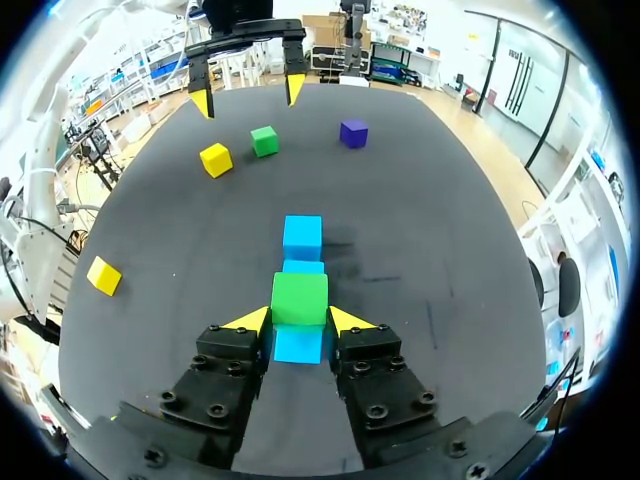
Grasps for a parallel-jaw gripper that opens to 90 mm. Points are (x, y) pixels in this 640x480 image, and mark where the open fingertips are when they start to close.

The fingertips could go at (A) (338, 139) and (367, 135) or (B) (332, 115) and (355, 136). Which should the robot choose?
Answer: A

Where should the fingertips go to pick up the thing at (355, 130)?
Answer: [[335, 129], [356, 148]]

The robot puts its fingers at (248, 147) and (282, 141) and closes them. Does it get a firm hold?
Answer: Yes

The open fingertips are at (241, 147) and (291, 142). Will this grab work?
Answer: Yes

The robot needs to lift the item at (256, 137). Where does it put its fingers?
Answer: [[246, 150], [283, 141]]

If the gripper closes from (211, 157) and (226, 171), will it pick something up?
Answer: Yes

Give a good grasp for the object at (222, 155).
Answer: [[200, 174], [234, 154]]

